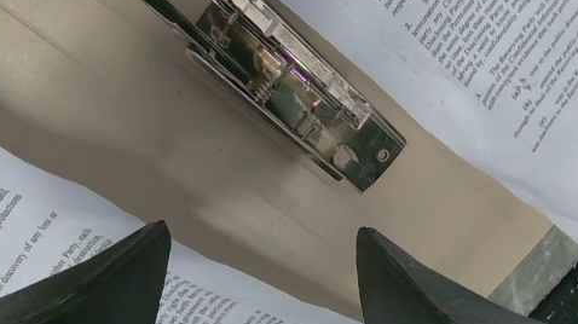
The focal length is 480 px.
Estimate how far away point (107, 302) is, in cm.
10.0
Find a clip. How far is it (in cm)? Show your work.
Location: (249, 50)
Opposite edges: (225, 84), (285, 20)
Span in the image = sqrt((285 - 225)**2 + (84 - 20)**2) = 88 px
Actual span ~ 3.1 cm
Distance = focal length * actual span / span in the image = 480 * 3.1 / 88 = 16.9 cm
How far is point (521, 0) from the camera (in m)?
0.20
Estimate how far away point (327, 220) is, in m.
0.21
